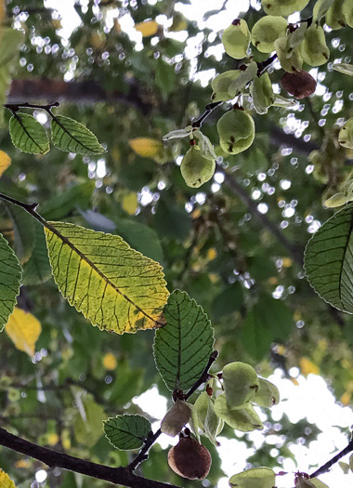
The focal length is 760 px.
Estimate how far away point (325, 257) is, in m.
0.21
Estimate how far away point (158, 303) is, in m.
0.20
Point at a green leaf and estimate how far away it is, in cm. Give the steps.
Position in the image: (106, 278)
Edges: (45, 231), (163, 322)
Size in pixels = √((163 - 45)² + (322 - 231)²) = 149 px
Actual size ≈ 4.0 cm
Depth = focal length · actual size / size in pixels = 760 · 4.0 / 149 = 20.4 cm
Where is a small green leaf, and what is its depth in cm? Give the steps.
Position in the image: (183, 342)
Edges: (179, 389), (186, 293)
Size in pixels = √((186 - 179)² + (389 - 293)²) = 96 px
Actual size ≈ 2.6 cm
Depth = focal length · actual size / size in pixels = 760 · 2.6 / 96 = 20.6 cm
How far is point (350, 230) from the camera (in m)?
0.21
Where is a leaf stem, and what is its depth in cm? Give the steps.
Position in the image: (186, 397)
Edges: (130, 469), (217, 351)
Size in pixels = √((217 - 130)² + (469 - 351)²) = 147 px
Actual size ≈ 3.7 cm
Depth = focal length · actual size / size in pixels = 760 · 3.7 / 147 = 19.1 cm
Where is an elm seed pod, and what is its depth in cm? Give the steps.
Position in the image: (189, 459)
Edges: (172, 447), (207, 472)
Size in pixels = √((207 - 172)² + (472 - 447)²) = 43 px
Actual size ≈ 1.1 cm
Depth = focal length · actual size / size in pixels = 760 · 1.1 / 43 = 19.4 cm
